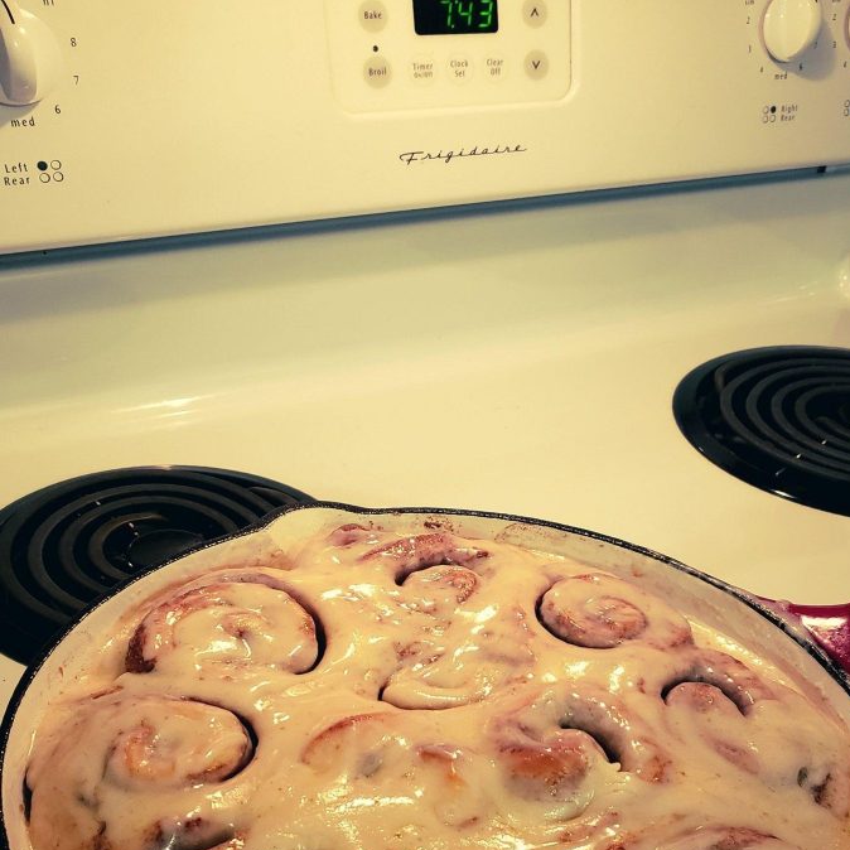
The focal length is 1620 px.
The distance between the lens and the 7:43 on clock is eighty-four centimetres.
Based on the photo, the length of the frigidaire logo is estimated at seven centimetres.
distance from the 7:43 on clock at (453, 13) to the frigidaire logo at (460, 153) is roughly seven centimetres
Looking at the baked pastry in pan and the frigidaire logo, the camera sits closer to the baked pastry in pan.
